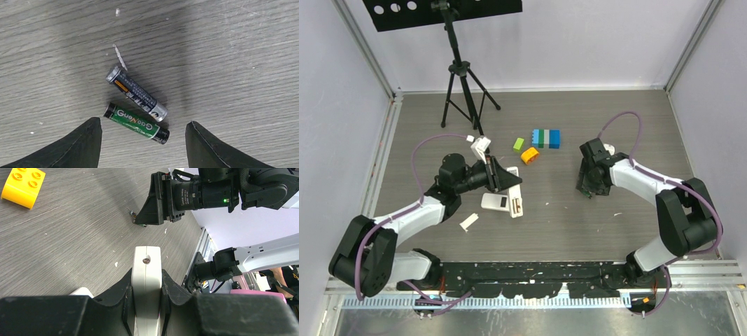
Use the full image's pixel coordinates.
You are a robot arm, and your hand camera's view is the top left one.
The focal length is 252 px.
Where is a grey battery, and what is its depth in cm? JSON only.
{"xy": [137, 93], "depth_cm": 14.7}
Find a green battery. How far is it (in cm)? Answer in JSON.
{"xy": [137, 123], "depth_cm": 15.6}
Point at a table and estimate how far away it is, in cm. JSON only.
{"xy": [278, 44], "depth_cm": 13.6}
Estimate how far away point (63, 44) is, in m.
0.143
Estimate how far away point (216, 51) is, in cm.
14.0
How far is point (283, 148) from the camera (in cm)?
16.9
